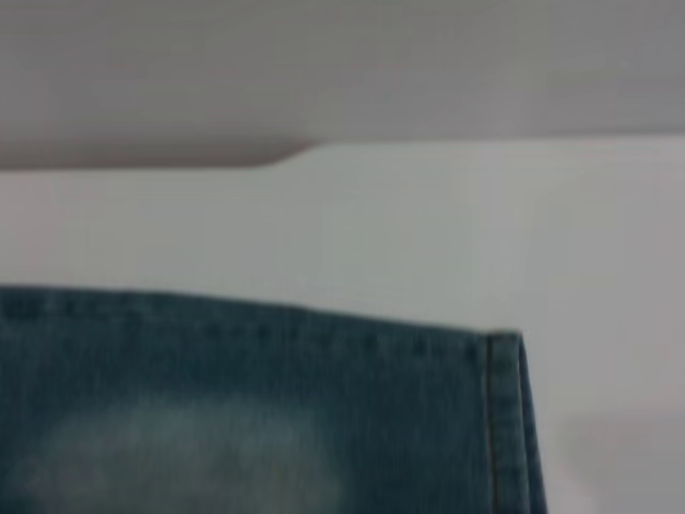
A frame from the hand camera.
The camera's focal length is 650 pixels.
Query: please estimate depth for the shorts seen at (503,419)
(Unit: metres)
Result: The camera is 0.330 metres from the shorts seen at (503,419).
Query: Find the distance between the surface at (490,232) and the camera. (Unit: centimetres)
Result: Looks like 41.2 centimetres.
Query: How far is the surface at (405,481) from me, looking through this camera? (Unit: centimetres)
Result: Looks like 31.9 centimetres.
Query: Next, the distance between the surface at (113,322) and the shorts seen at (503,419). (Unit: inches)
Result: I get 9.3 inches.
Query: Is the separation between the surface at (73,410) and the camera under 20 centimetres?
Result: No
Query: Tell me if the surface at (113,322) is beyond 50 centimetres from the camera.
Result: No
